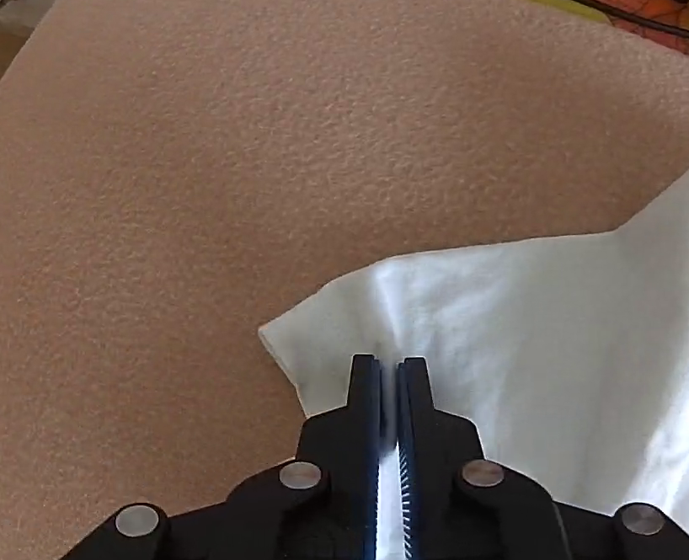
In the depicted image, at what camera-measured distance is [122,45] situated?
17.0 cm

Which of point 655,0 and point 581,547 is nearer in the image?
point 581,547

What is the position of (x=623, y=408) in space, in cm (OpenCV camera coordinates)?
(6.8, 3.3, 11.2)

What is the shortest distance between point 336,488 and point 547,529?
0.114 feet

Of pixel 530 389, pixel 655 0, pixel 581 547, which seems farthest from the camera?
pixel 655 0

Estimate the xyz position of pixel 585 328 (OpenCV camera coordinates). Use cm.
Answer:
(6.0, 1.3, 12.0)

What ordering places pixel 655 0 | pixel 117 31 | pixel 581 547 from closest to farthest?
pixel 581 547 < pixel 655 0 < pixel 117 31

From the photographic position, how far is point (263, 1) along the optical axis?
161 millimetres

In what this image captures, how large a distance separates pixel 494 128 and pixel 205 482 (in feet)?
0.416

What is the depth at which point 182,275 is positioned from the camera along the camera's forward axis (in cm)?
14.5

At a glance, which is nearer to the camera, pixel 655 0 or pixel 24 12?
pixel 655 0

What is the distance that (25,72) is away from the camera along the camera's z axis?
18.0cm

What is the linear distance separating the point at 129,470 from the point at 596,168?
159 mm

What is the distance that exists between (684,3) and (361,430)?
0.183m

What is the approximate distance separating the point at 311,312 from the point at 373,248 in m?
0.023

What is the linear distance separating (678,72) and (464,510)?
0.473ft

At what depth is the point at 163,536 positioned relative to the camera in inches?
2.69

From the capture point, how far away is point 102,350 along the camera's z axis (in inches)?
5.70

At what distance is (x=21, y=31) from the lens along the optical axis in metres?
0.639

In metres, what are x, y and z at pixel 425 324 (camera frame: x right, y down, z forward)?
(0.020, 0.011, 0.128)

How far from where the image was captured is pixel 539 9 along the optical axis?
0.142 metres

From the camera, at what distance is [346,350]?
13.0 centimetres

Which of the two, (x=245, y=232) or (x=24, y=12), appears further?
(x=24, y=12)
